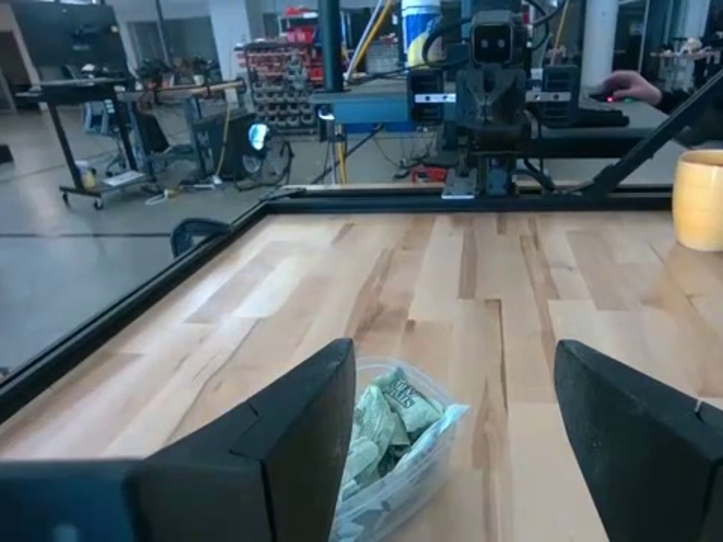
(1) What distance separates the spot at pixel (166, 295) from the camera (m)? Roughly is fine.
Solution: 0.43
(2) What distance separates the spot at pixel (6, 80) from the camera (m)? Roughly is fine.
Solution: 3.76
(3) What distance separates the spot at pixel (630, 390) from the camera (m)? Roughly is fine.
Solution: 0.07
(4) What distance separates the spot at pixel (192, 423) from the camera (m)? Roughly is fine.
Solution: 0.29
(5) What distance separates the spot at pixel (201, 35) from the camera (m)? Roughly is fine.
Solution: 3.41
